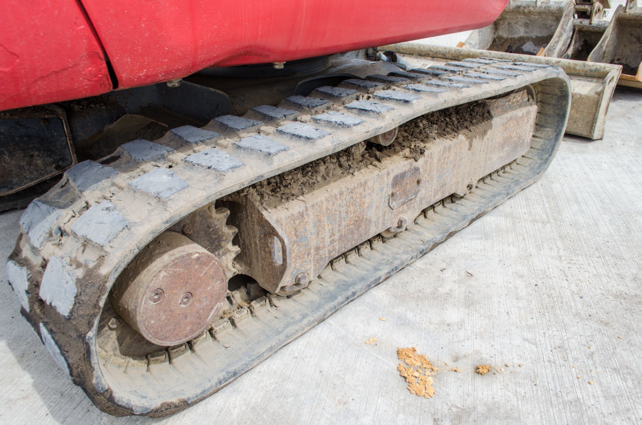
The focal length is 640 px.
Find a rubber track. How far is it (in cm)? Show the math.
Location: (203, 175)
Edge pixels: (22, 302), (561, 71)
Span in the image = √((561 − 22)² + (302 − 71)²) = 586 px
Actual span ≈ 149.3 cm
Depth = focal length × actual span ÷ span in the image = 640 × 149.3 ÷ 586 = 163.1 cm
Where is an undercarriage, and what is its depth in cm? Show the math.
Location: (269, 223)
Edge pixels: (34, 327), (569, 88)
Span in the image = √((569 − 34)² + (327 − 88)²) = 586 px
Actual span ≈ 169.4 cm
Depth = focal length × actual span ÷ span in the image = 640 × 169.4 ÷ 586 = 185.0 cm
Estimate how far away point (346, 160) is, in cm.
206.7
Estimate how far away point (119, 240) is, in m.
1.43
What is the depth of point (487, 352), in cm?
194.3
